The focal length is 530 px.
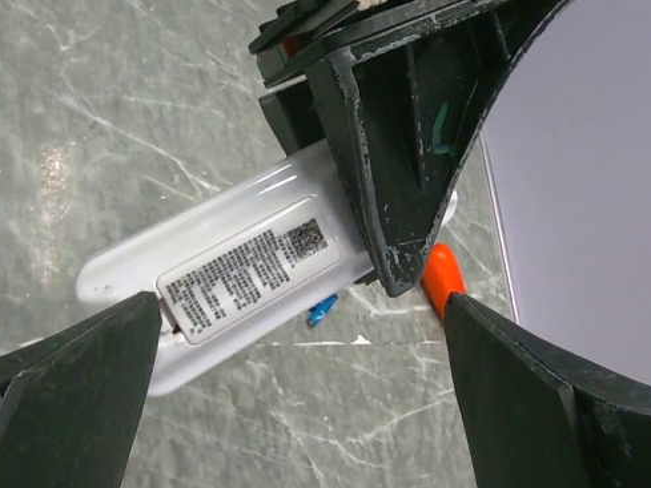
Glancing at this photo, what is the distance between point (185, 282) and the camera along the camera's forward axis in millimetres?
155

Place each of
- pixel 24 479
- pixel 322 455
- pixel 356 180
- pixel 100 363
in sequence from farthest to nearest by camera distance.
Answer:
pixel 322 455 > pixel 356 180 > pixel 100 363 > pixel 24 479

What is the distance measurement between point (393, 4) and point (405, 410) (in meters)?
0.472

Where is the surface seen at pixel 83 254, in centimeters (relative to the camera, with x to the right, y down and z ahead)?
(-18.2, 0.8, 38.9)

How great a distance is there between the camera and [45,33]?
41.9cm

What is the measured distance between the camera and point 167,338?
15.5cm

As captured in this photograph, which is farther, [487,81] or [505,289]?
[505,289]

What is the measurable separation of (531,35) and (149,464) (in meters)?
0.366

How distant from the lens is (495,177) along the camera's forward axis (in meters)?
0.812

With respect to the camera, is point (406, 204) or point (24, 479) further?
point (406, 204)

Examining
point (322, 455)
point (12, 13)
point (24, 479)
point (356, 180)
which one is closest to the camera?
point (24, 479)

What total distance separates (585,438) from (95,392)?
91 mm

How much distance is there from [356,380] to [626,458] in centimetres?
47.4

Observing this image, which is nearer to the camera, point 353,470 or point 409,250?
point 409,250

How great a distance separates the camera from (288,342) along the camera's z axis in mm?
484

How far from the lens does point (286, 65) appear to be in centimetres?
16.6

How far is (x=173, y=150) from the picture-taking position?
0.463 meters

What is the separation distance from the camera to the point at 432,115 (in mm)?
170

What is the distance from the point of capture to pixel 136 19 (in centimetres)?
47.8

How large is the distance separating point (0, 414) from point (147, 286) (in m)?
0.077

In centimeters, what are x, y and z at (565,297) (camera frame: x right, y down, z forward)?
(32.4, 7.2, 71.0)

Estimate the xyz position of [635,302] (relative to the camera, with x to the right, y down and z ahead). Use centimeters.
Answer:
(37.8, 7.1, 63.9)

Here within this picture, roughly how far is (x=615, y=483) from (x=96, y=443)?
0.095 m
